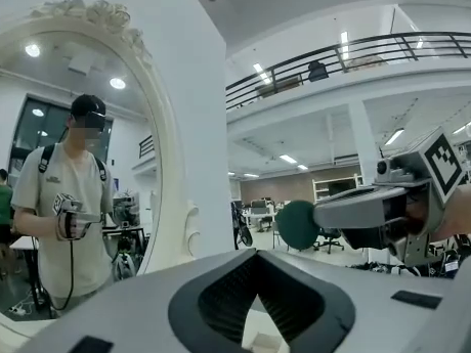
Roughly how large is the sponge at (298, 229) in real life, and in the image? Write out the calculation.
Physical span: about 5.5 cm
Edge pixels: (291, 200), (303, 249)
Span in pixels = sqrt((303 - 291)^2 + (249 - 200)^2) = 50 px
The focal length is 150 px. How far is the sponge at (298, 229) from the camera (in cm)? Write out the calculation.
Depth = focal length * physical span / span in pixels = 150 * 5.5 / 50 = 16.5 cm
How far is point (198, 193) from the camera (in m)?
0.405
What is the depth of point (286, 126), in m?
2.883
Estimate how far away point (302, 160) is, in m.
5.292
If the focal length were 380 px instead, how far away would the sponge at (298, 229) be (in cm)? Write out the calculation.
Depth = focal length * physical span / span in pixels = 380 * 5.5 / 50 = 41.8 cm
